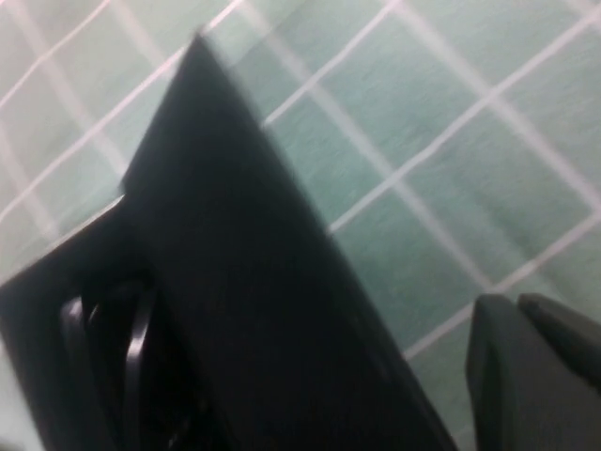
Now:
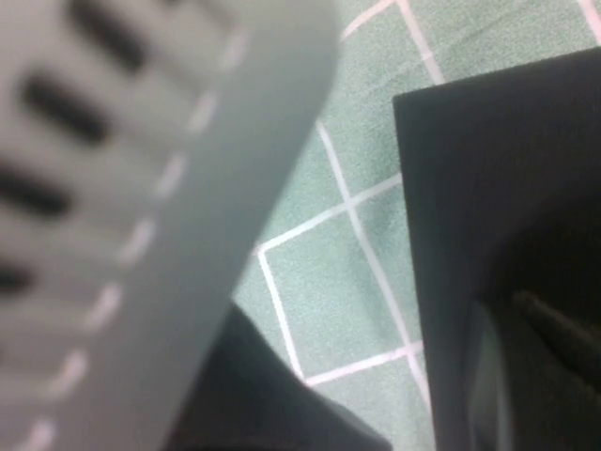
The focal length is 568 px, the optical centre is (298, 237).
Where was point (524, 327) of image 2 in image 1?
on the gripper
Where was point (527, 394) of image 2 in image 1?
on the gripper
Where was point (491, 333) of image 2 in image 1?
on the gripper
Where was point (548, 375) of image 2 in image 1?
on the gripper
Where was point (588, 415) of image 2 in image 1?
on the gripper
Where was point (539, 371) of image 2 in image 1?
on the gripper
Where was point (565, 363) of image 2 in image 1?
on the gripper
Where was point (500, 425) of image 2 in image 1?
on the gripper
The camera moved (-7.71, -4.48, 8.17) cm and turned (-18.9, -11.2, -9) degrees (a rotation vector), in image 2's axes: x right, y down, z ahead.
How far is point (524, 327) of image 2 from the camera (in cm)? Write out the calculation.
In image 1: it moves with the camera, so can't triangulate
Estimated depth ≈ 9.8 cm
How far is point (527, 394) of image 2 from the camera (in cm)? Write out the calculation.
In image 1: it moves with the camera, so can't triangulate
Estimated depth ≈ 7.3 cm
